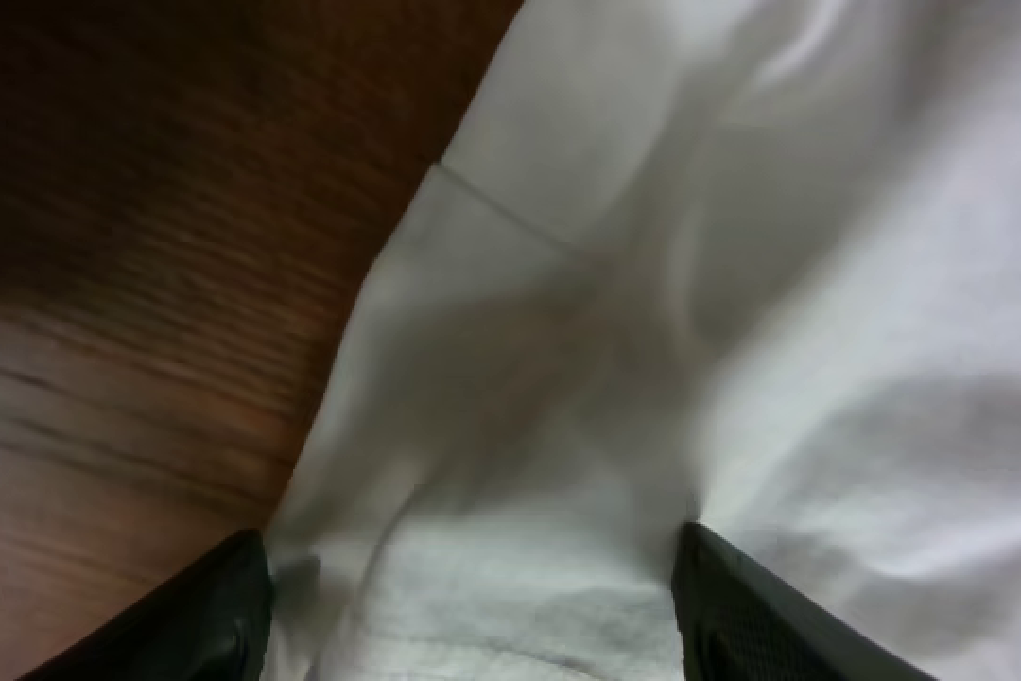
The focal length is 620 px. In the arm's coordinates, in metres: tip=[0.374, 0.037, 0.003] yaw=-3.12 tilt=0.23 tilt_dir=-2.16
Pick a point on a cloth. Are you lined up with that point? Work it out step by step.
Cloth: pixel (715, 314)
Where the gripper would land: (467, 536)
Gap right in the picture ≈ 0.040 m
Gap up in the picture ≈ 0.036 m
Picture right, in the arm's axes = (cos(yaw), sin(yaw)) = (cos(-3.12), sin(-3.12)) = (-1.000, -0.022)
Picture up, in the arm's axes = (-sin(yaw), cos(yaw)) = (0.022, -1.000)
Move = gap right × picture right + gap up × picture up = 0.040 × (-1.000, -0.022) + 0.036 × (0.022, -1.000) = (-0.039, -0.037) m
New position = tip + move = (0.374, 0.037) + (-0.039, -0.037) = (0.335, 0.000) m
Distance to move = √((-0.039)² + (-0.037)²) = 0.054 m
Lined up (within 0.02 m)? 0.054 ≥ 0.02, so no
